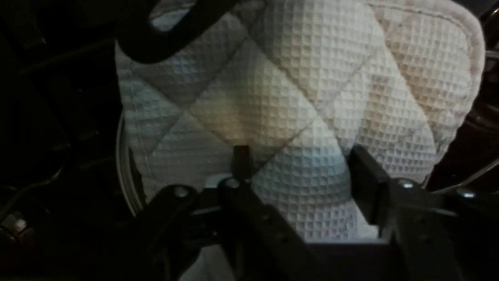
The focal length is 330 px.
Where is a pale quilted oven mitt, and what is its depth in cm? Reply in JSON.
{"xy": [336, 65], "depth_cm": 13.8}
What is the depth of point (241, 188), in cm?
12.1
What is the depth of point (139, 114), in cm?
15.7
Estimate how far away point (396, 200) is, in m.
0.112
